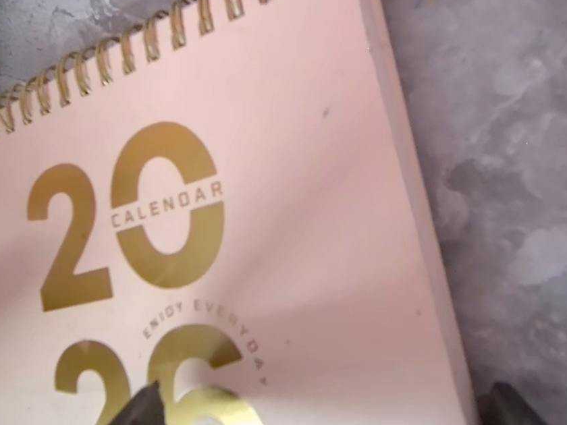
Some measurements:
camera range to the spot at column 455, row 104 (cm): 9.0
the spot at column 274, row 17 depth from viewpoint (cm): 9.0
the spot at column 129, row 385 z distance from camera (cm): 12.4
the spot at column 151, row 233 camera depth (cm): 11.4
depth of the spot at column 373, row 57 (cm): 8.2
